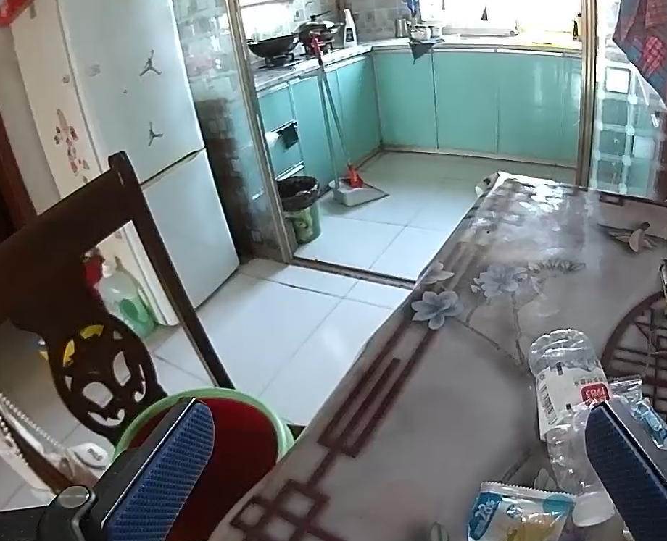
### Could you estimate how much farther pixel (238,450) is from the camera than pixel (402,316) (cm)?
9.5 cm.

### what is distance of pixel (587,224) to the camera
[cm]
58.7 cm.

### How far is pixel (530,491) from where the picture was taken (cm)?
28.1 cm.

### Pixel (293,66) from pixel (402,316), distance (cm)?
210.3 cm.

